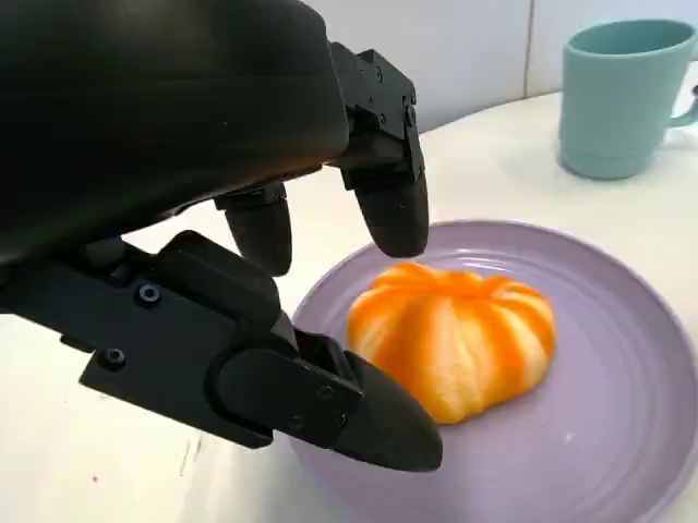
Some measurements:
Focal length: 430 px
Which one's further back, the surface at x=469, y=289 or the surface at x=540, y=206? Reply in plain English.

The farther one is the surface at x=540, y=206.

What's the distance from my viewpoint to the bread at x=458, y=339? A rough figure will do. Reply in plain English.

About 19 centimeters.

Report the depth value at the surface at x=481, y=481. A rough figure will do. Reply in plain English.

It's about 19 centimeters away.

What distance is there between the bread at x=458, y=339 and the plate at x=611, y=437? A rough figure will do. Reply in plain English.

It comes to 8 centimeters.

distance from the surface at x=660, y=210 to the surface at x=55, y=459? A rough figure will do. Reply in plain English.

About 43 centimeters.

Estimate the camera's range to the plate at x=611, y=437. A rough figure will do. Reply in plain English.

19 centimeters, roughly.

Kindly provide the distance between the surface at x=540, y=206 and the surface at x=549, y=283. A rough figure will do. Reply in plain English.

I get 10 centimeters.

the surface at x=660, y=210 further than 10 centimeters from cam
Answer yes or no.

Yes.

